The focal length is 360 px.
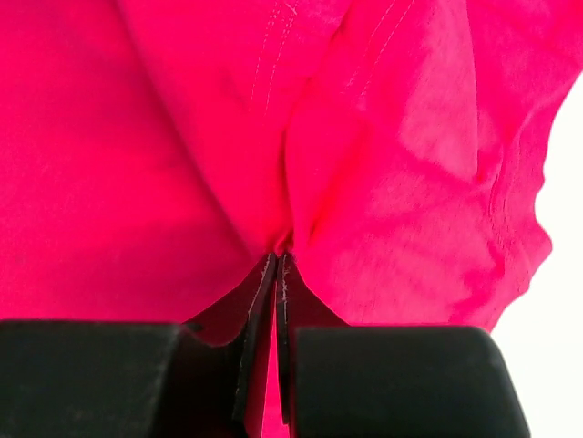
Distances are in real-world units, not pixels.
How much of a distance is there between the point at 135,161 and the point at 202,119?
0.112 ft

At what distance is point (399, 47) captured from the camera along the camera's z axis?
13.8 centimetres

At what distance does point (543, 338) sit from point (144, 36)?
271mm

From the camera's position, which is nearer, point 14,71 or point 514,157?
point 14,71

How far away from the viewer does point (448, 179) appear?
0.161 meters

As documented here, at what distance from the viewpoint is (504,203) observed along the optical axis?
18.0 cm

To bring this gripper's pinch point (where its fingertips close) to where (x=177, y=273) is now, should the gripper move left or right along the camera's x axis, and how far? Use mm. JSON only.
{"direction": "left", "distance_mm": 47}

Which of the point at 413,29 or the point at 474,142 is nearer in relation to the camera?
the point at 413,29

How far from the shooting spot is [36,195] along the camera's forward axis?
0.147 m

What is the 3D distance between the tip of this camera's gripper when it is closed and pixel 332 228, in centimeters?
2.9

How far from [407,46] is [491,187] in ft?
0.268

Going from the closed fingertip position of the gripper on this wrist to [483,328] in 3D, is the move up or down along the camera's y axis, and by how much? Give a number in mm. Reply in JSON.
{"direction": "down", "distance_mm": 43}

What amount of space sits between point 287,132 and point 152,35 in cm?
6.1

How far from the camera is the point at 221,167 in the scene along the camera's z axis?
0.480 ft

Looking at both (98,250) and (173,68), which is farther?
(98,250)

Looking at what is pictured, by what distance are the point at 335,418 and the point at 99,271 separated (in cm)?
15.9

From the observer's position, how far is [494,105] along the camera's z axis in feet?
0.523

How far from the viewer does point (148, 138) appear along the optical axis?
0.144 m

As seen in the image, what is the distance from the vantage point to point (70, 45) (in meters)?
0.131

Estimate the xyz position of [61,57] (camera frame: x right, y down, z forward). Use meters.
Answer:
(-0.086, -0.062, 0.131)

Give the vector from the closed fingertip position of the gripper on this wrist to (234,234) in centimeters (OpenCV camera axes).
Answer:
(-1.9, -1.2, 1.2)

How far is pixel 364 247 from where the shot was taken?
17.0 centimetres

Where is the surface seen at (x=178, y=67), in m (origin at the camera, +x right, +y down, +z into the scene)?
(-0.042, -0.059, 0.132)

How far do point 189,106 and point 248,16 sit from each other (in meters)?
0.039

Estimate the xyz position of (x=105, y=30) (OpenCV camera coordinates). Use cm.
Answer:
(-6.9, -7.1, 13.0)
